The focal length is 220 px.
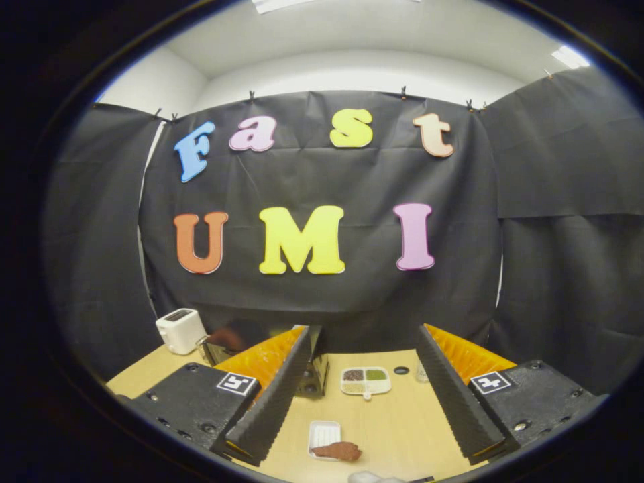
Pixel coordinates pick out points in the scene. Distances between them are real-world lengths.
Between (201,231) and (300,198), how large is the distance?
508mm

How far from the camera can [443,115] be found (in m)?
0.802

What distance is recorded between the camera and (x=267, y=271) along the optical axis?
34.90 inches

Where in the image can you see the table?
(393, 428)

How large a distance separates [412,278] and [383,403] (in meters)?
0.575

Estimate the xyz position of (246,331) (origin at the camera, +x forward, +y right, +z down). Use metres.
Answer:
(0.649, -0.275, 0.345)

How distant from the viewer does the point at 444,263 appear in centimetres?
80.2

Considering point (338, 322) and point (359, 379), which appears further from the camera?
point (338, 322)

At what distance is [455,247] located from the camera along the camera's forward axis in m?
0.797

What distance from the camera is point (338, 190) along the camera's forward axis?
34.49 inches

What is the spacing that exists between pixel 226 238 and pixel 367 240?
61.6 cm

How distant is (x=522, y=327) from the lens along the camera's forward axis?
553 mm

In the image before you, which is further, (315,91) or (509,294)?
(315,91)

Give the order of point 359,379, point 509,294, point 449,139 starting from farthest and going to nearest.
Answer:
point 449,139 > point 509,294 > point 359,379

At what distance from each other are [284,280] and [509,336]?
3.551ft

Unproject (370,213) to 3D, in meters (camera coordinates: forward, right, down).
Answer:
(0.855, 0.195, -0.131)

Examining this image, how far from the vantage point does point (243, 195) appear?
90.2 cm

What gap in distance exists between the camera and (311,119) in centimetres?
86.1
